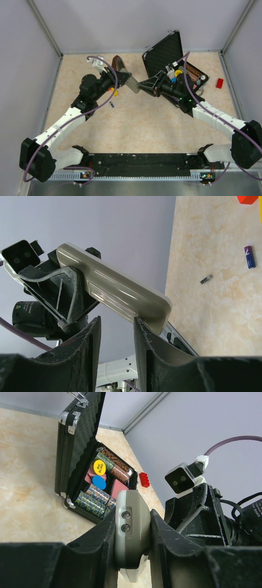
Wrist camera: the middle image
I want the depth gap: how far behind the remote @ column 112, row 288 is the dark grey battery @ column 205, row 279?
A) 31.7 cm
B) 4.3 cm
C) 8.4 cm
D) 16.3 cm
A
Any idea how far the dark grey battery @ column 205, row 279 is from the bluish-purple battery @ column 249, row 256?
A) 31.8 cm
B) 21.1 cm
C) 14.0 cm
C
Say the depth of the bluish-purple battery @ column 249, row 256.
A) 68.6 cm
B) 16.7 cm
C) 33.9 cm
C
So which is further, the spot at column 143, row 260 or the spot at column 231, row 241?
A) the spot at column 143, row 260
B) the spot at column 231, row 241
A
